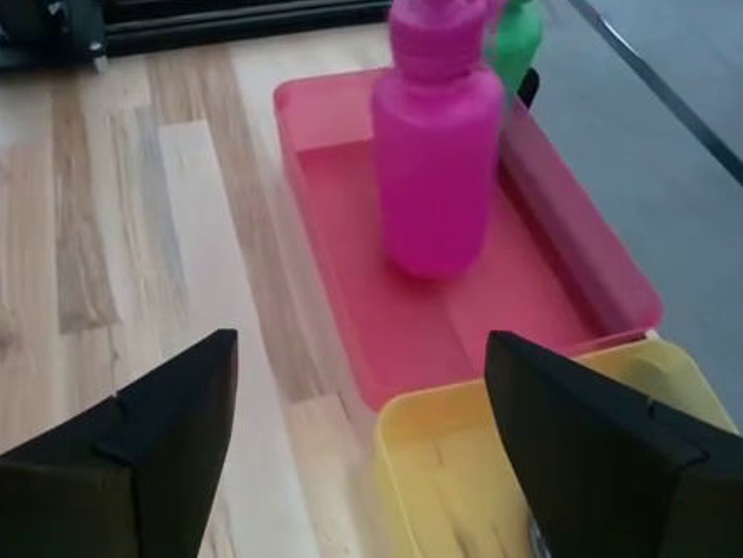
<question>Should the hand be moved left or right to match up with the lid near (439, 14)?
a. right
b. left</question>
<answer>a</answer>
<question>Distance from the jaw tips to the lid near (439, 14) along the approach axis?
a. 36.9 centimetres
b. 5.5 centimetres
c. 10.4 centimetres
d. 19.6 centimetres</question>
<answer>d</answer>
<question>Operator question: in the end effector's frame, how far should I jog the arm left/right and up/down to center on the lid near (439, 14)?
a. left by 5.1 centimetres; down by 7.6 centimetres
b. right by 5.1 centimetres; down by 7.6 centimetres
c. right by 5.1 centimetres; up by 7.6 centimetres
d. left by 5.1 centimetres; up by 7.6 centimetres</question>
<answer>c</answer>
